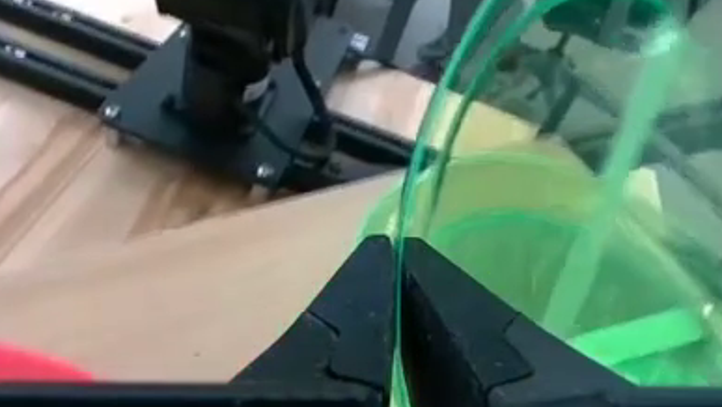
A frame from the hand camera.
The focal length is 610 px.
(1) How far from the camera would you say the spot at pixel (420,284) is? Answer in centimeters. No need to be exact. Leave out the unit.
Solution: 8
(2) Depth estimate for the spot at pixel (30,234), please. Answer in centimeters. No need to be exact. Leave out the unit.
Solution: 34
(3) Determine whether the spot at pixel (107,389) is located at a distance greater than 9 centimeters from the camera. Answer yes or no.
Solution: no
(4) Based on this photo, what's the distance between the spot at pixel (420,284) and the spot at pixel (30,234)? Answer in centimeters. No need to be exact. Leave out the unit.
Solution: 32
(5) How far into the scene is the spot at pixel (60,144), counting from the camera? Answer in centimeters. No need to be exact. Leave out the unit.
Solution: 39
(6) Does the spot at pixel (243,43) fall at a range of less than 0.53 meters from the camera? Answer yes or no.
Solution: yes
